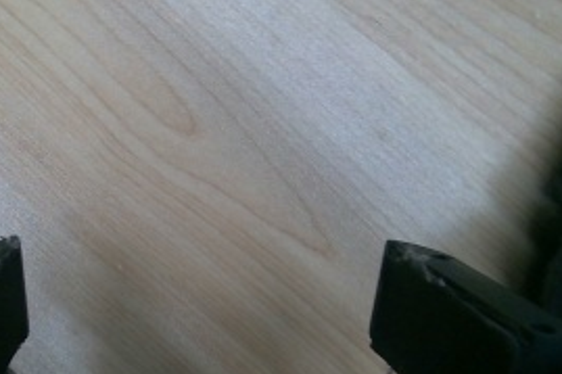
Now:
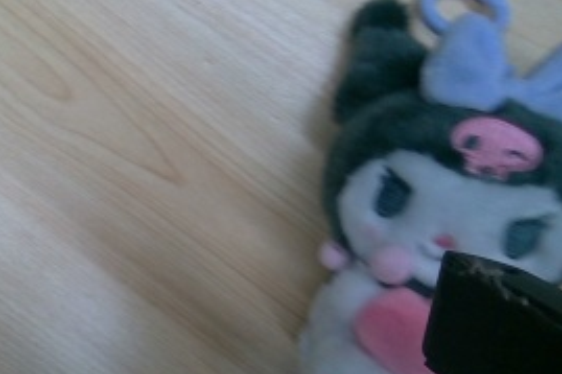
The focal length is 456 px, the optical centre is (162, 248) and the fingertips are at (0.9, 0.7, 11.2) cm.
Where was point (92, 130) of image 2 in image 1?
[221, 176]
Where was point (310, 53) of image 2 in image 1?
[522, 102]
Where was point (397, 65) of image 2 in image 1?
out of view
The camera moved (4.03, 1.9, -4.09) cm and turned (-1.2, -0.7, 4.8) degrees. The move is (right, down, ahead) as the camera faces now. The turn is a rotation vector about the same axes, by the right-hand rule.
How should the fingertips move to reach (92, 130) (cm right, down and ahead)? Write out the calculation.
In image 1: (221, 176)
Lens distortion: small
With the camera's turn undone = (221, 176) rotated by (1.2, 0.7, -4.8) degrees = (220, 161)
Disparity in x = 220 - 92 = 128 px
Pixels from centre = 220 - 162 = 58 px
Depth = (focal length * move right - pixels from centre * move ahead) / disparity = (456 * 4.03 - 58 * (-4.09)) / 128 = (1837.68 - (-237.22)) / 128 = 2074.9 / 128 = 16.2 cm
Right of the camera = (x - centre x) * depth / focal length = (92 - 162) * 16.2 / 456 = -2.5 cm
Down from the camera = (y - centre y) * depth / focal length = (130 - 248) * 16.2 / 456 = -4.2 cm
From the fingertips = (right, down, depth) - fingertips = (-2.5, -4.2, 16.2) - (0.9, 0.7, 11.2) = (-3.4, -4.9, 5.0) cm
Between the fingers? no
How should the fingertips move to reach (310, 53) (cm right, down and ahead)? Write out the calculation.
In image 1: (522, 102)
Lens distortion: small
With the camera's turn undone = (522, 102) rotated by (1.2, 0.7, -4.8) degrees = (520, 59)
Disparity in x = 520 - 310 = 210 px
Pixels from centre = 520 - 162 = 358 px
Depth = (focal length * move right - pixels from centre * move ahead) / disparity = (456 * 4.03 - 358 * (-4.09)) / 210 = (1837.68 - (-1464.22)) / 210 = 3301.9 / 210 = 15.7 cm
Right of the camera = (x - centre x) * depth / focal length = (310 - 162) * 15.7 / 456 = 5.1 cm
Down from the camera = (y - centre y) * depth / focal length = (53 - 248) * 15.7 / 456 = -6.7 cm
From the fingertips = (right, down, depth) - fingertips = (5.1, -6.7, 15.7) - (0.9, 0.7, 11.2) = (4.2, -7.4, 4.5) cm
Between the fingers? no
